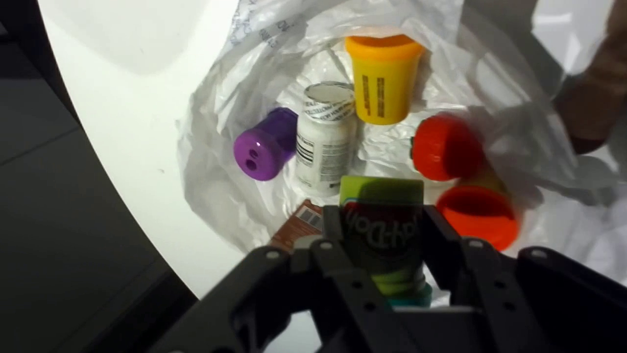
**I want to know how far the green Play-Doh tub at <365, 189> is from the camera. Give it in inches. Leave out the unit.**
6.3

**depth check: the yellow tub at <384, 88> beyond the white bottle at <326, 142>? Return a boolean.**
False

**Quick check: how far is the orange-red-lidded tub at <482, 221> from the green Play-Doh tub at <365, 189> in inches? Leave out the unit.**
4.4

